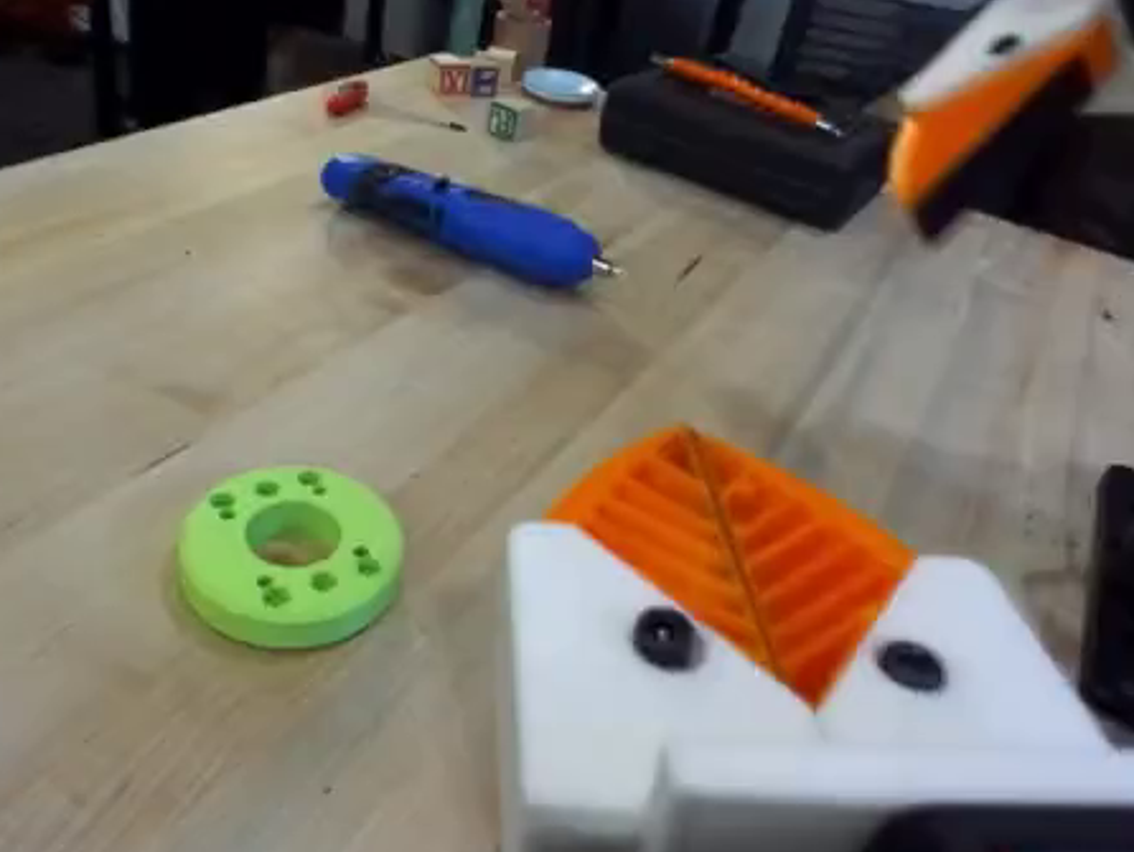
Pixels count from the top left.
**To pick up the blue screwdriver, how wide is it across, in cm?**
4.6

**Please give distance of the blue screwdriver seen at (x=458, y=214) from the lime-green disc seen at (x=288, y=555). Use cm.**
30.8

**What's the depth to the blue screwdriver, in cm?**
61.5

**Sanity check: how long is the blue screwdriver really, in cm?**
21.6

